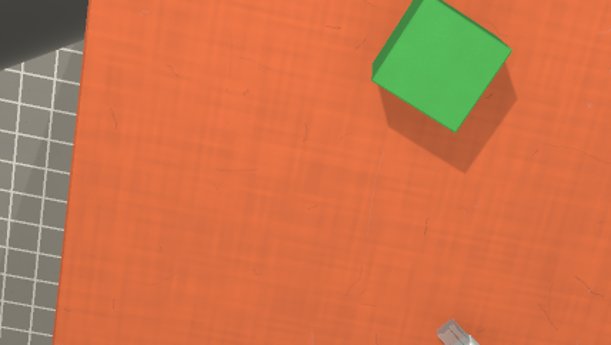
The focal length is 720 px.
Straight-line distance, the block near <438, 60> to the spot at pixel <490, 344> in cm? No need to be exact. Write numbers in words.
eighteen centimetres
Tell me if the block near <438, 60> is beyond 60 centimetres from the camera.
no
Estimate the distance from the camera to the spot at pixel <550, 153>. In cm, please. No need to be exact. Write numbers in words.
thirty-seven centimetres
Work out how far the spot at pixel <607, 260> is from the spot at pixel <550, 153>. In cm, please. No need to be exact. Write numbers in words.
seven centimetres
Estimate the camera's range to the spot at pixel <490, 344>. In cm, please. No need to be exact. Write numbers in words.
forty-one centimetres
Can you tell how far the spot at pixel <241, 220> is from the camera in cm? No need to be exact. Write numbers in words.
forty centimetres
